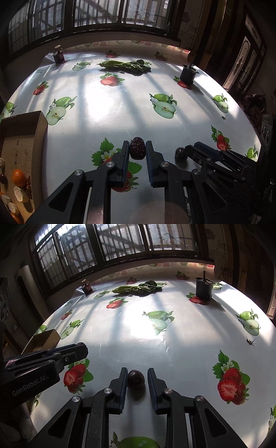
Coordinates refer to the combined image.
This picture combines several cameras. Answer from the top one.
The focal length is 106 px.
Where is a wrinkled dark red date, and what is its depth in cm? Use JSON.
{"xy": [137, 150], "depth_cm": 11.3}
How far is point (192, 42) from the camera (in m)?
1.022
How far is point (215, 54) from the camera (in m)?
0.854
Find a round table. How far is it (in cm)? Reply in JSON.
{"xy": [120, 107], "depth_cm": 23.4}
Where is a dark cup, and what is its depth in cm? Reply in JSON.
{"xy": [187, 74], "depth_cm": 34.5}
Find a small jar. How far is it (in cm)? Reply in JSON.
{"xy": [58, 55], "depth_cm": 35.5}
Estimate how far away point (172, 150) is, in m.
0.182
